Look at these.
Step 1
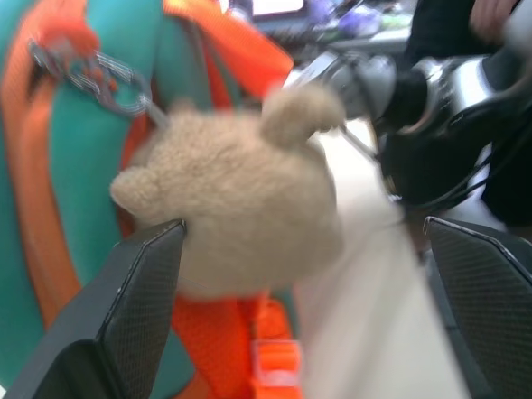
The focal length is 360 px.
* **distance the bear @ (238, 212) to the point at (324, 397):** 0.217 metres
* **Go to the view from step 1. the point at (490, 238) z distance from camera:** 0.078 metres
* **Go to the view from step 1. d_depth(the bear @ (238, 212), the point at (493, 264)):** 0.042 metres
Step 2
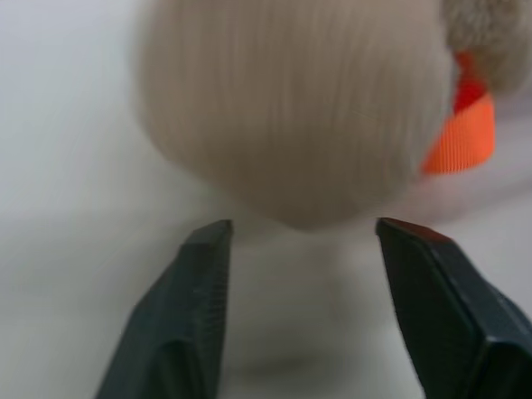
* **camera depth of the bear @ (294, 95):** 0.072 metres
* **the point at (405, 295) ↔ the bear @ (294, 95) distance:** 0.051 metres
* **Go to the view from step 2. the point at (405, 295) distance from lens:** 0.081 metres
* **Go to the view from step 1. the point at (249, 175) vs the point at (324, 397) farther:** the point at (324, 397)
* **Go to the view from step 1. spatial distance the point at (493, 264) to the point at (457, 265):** 0.014 metres
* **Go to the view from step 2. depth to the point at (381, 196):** 0.083 metres
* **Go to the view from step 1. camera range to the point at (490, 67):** 0.319 metres
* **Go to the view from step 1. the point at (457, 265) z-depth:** 0.088 metres
